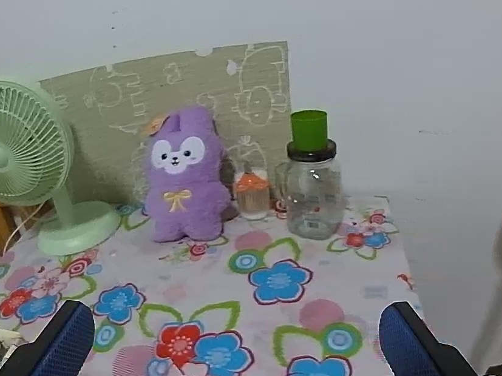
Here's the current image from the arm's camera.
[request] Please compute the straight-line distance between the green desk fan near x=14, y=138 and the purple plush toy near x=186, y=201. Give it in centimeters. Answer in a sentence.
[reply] The distance of the green desk fan near x=14, y=138 from the purple plush toy near x=186, y=201 is about 28.2 cm.
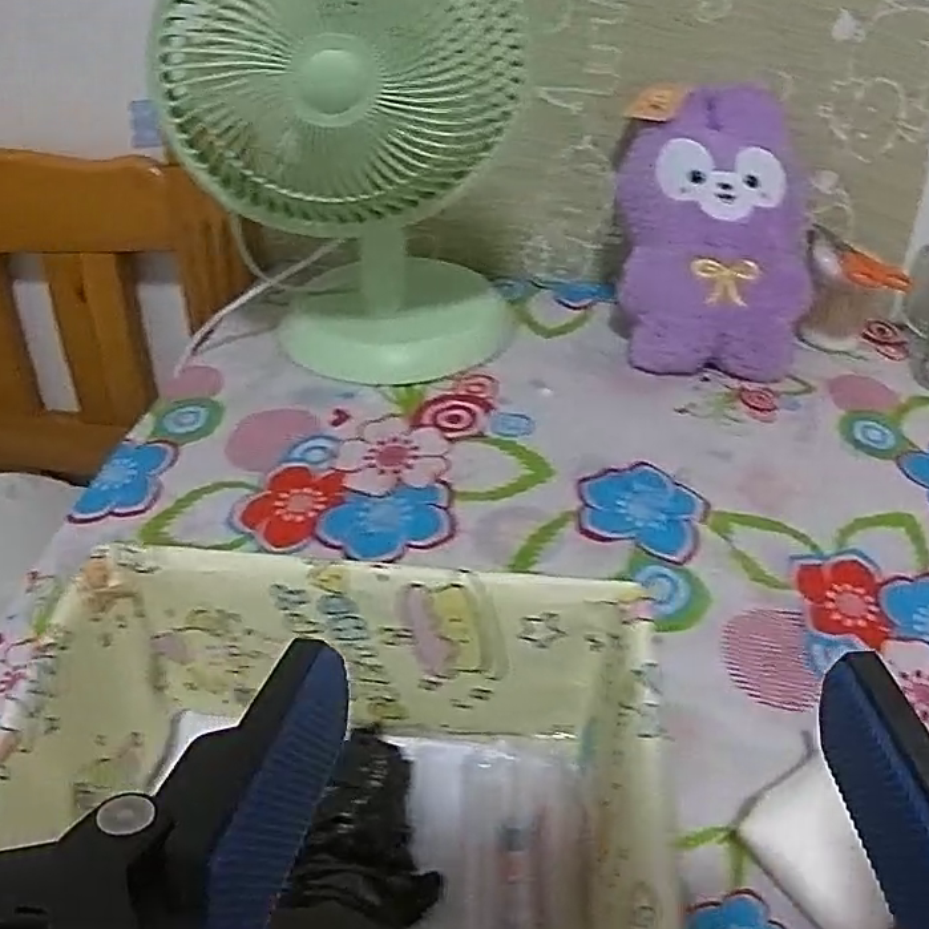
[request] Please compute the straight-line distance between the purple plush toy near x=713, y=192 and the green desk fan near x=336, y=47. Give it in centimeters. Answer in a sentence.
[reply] The distance of the purple plush toy near x=713, y=192 from the green desk fan near x=336, y=47 is about 27.9 cm.
